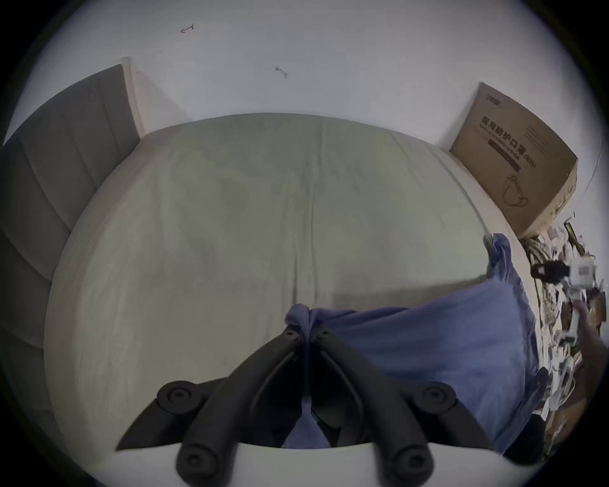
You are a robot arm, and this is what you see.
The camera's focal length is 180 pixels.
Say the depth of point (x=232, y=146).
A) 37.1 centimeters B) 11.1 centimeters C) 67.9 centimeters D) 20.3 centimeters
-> A) 37.1 centimeters
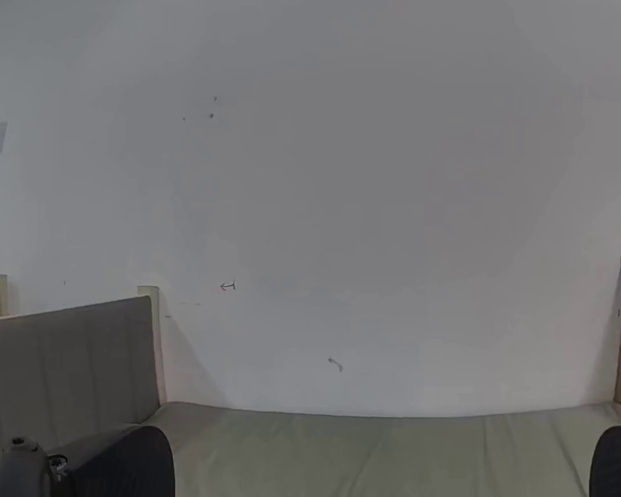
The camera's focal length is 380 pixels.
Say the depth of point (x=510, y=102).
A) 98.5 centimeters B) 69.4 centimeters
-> A) 98.5 centimeters
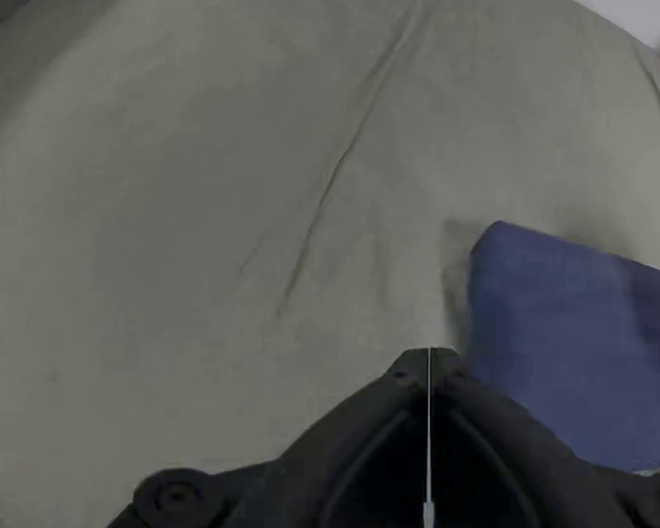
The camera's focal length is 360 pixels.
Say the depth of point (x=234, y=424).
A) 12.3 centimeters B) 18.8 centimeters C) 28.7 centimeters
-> B) 18.8 centimeters
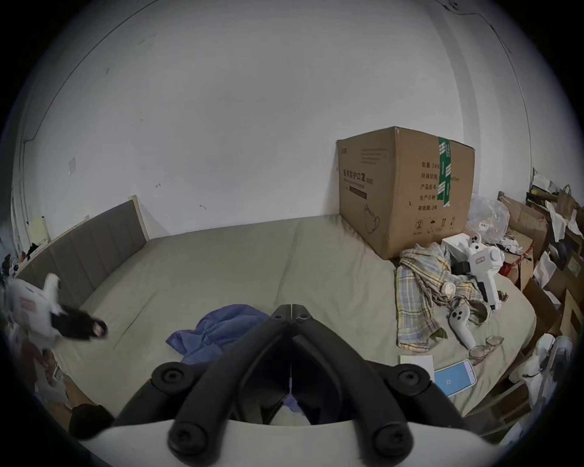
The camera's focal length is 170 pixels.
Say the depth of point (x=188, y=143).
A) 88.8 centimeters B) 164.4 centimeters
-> A) 88.8 centimeters
